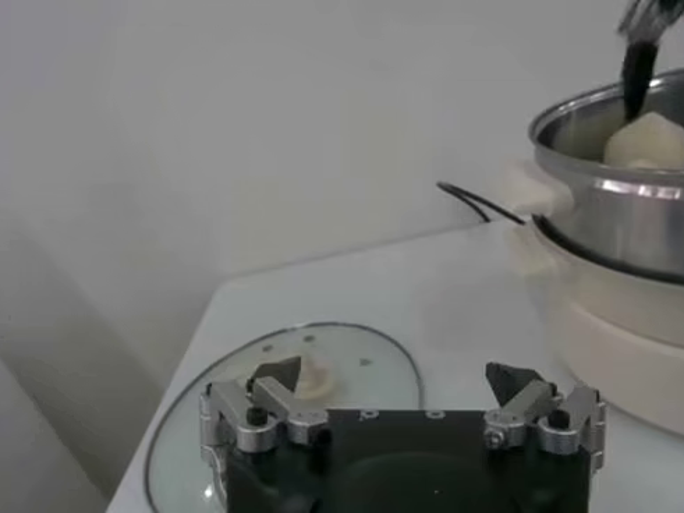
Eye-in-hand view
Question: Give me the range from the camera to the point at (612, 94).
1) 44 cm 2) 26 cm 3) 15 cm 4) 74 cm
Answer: 1)

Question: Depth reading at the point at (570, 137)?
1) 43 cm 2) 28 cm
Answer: 1)

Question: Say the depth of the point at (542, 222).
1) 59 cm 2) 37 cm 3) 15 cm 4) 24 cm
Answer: 2)

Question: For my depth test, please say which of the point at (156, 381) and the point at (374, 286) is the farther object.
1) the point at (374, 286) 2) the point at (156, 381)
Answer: 2)

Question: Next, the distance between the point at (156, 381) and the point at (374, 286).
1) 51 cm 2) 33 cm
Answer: 1)

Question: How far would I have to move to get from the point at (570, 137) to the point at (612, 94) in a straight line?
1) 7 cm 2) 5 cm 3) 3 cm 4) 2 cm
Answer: 1)

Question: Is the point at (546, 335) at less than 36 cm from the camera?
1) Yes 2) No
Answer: 2)

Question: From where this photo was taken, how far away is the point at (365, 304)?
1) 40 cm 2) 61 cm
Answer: 2)

